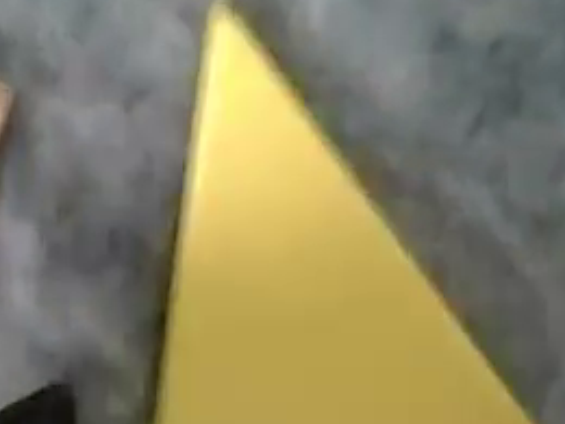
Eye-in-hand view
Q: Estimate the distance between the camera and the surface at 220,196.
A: ~0.101 meters.
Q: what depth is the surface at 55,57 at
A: ~0.103 meters.
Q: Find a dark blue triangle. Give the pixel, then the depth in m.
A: This image doesn't seem to have a dark blue triangle in it.
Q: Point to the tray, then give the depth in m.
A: The camera can't see the tray from here.
